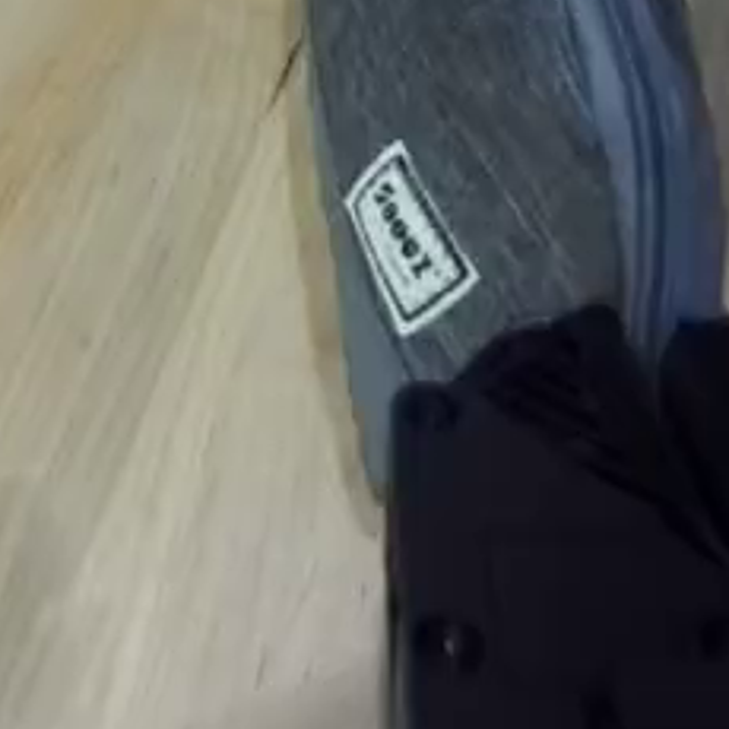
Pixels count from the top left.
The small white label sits twenty-three centimetres from the camera.
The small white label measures two centimetres across.
